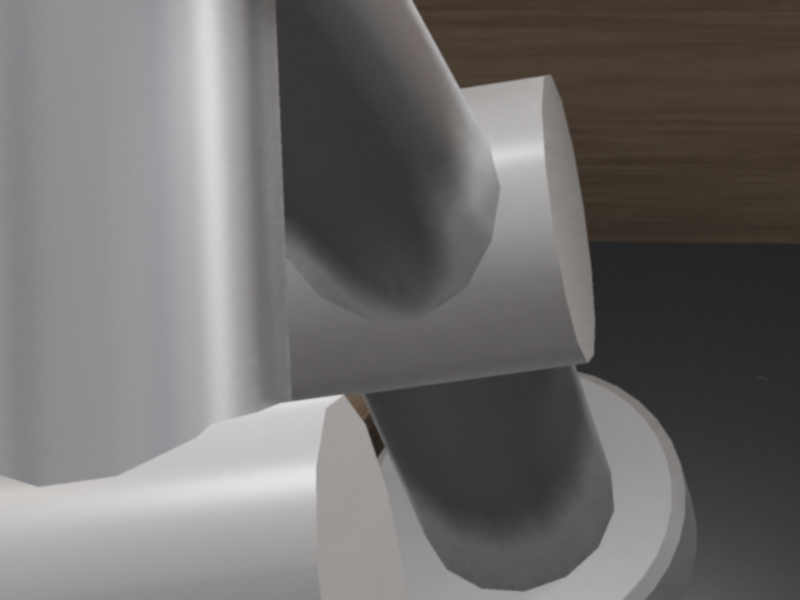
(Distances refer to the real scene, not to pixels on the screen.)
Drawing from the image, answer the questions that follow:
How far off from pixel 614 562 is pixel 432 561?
0.203ft

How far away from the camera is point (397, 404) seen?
966mm

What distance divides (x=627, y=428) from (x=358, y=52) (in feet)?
1.204

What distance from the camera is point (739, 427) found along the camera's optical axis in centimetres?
111.7

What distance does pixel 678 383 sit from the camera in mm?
1132

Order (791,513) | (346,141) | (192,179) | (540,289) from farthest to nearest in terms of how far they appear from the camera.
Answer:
1. (791,513)
2. (540,289)
3. (346,141)
4. (192,179)

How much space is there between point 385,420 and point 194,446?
0.407 meters

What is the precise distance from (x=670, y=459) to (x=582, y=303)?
153 millimetres

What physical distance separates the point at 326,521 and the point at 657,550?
50.2cm

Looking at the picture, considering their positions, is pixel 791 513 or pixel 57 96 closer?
pixel 57 96

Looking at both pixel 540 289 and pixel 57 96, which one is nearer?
pixel 57 96

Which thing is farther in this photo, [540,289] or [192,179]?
[540,289]

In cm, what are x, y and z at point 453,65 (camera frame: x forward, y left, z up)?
(108.8, -1.8, 8.0)

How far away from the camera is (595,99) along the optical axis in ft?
3.586

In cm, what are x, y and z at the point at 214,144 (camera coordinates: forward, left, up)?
(60.1, 3.5, 2.9)

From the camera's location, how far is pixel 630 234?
1.163m

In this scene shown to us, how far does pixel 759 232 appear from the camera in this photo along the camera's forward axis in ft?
3.770

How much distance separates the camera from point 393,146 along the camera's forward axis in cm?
79.5

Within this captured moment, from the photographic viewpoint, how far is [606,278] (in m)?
1.161

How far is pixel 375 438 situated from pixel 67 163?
0.539 m

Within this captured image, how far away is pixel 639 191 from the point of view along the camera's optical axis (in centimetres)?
113.8

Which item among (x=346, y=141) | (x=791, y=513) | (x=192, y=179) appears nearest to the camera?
(x=192, y=179)

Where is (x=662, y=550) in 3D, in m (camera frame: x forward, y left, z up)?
(1.059, -0.087, -0.083)
